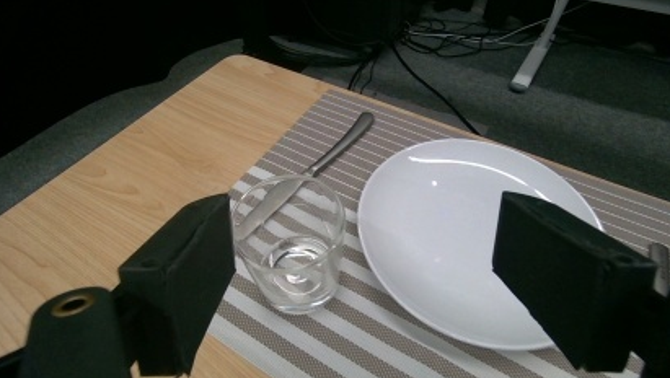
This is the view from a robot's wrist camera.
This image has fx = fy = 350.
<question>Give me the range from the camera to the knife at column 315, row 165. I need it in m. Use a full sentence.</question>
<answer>The knife at column 315, row 165 appears at a camera distance of 0.354 m.</answer>
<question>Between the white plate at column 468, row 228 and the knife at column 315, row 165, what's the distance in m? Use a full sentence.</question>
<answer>Going straight from the white plate at column 468, row 228 to the knife at column 315, row 165 covers 0.155 m.</answer>
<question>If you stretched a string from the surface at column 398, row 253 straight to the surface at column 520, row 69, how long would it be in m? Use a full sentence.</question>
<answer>The estimated distance from the surface at column 520, row 69 to the surface at column 398, row 253 is 1.556 m.</answer>
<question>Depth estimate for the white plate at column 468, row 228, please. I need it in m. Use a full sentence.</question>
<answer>The white plate at column 468, row 228 has a depth from the camera of 0.311 m.</answer>
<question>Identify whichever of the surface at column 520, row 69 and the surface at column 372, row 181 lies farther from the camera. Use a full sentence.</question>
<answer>Looking at the surface at column 520, row 69 and the surface at column 372, row 181, the one further back is the surface at column 520, row 69.</answer>
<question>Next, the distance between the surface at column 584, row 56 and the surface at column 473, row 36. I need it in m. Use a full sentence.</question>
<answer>The surface at column 473, row 36 lies at a distance from the surface at column 584, row 56 of about 0.517 m.</answer>
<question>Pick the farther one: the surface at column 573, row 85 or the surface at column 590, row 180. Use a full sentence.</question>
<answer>Of the surface at column 573, row 85 and the surface at column 590, row 180, the more remote from the camera is the surface at column 573, row 85.</answer>
